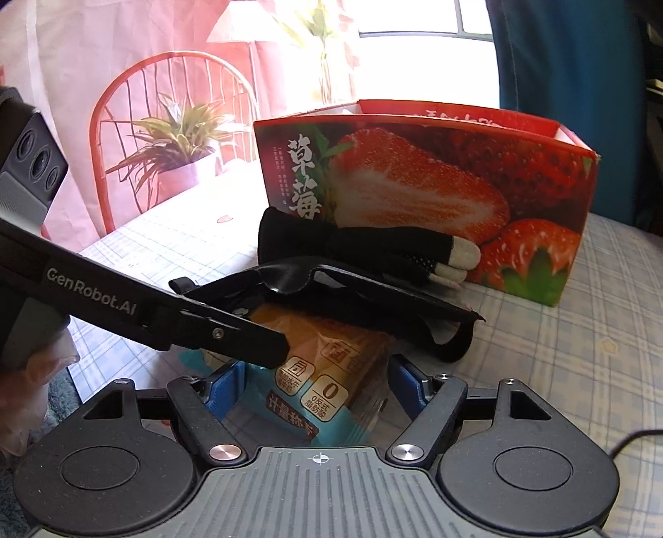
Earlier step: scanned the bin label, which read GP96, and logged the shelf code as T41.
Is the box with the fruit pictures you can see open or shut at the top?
The box is open at the top.
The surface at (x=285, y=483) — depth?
48 mm
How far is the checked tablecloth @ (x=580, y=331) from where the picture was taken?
175 mm
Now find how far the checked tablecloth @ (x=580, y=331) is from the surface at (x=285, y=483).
246 mm
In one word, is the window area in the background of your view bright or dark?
Bright
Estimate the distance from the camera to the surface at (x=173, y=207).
497 mm
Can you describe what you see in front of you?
I see a table with a checked cloth holding a red box with strawberry pictures, a dark bundle with pale tips, black eyewear with a strap, and a brown and blue food packet, with black gripper parts in the foreground.
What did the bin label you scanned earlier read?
It read GP96
